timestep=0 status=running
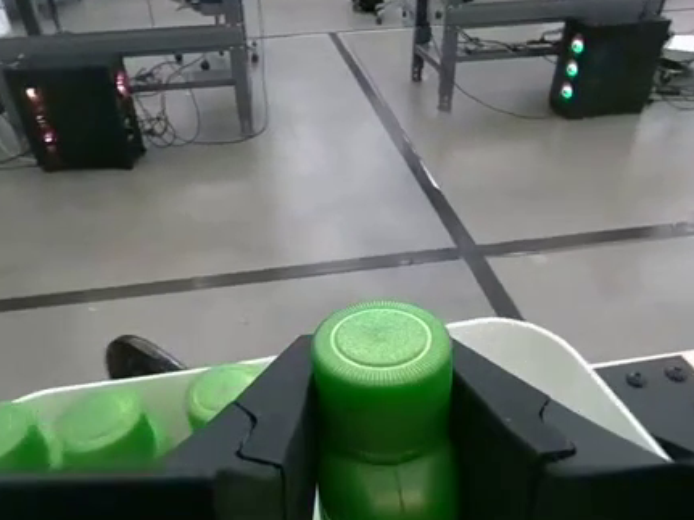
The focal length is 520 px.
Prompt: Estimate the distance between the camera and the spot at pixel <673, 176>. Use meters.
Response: 2.37

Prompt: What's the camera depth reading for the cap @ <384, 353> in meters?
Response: 0.08

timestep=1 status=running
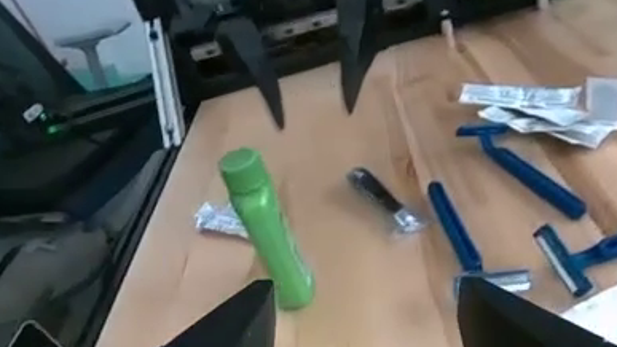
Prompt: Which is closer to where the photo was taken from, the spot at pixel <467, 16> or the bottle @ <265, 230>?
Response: bottle @ <265, 230>

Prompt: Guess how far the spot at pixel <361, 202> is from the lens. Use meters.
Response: 0.37

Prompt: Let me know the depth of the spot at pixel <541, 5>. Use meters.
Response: 0.57

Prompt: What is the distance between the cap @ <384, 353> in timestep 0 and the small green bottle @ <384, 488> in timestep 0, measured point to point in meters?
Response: 0.02

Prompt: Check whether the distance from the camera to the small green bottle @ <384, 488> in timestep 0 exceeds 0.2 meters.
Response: No

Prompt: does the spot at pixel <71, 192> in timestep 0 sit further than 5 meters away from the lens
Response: No

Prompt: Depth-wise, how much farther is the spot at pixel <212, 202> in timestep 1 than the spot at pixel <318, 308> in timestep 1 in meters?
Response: 0.14

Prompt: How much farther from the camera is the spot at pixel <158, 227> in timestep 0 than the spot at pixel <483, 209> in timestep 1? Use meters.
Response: 1.73

